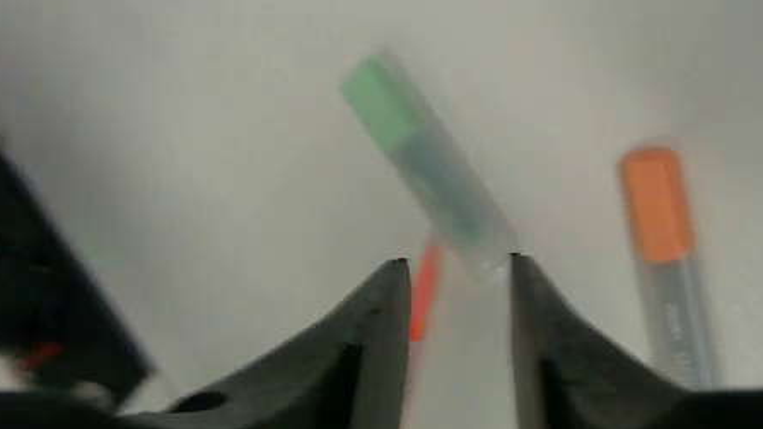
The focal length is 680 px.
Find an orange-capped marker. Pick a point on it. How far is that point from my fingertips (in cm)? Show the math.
Where the fingertips would meet: at (459, 270), depth ≈ 14.9 cm
Orange-capped marker: at (659, 212), depth ≈ 26.7 cm
Forward = object depth − fingertip depth = 26.7 − 14.9 = 11.8 cm
Right of the fingertips ≈ 7.5 cm
Down from the fingertips ≈ -0.7 cm
Straight-line distance = √(forward² + right² + down²) = √(11.8² + 7.5² + (-0.7)²) = 14.0 cm
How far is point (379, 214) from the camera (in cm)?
33.7
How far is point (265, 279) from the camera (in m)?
0.37
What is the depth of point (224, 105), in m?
0.38
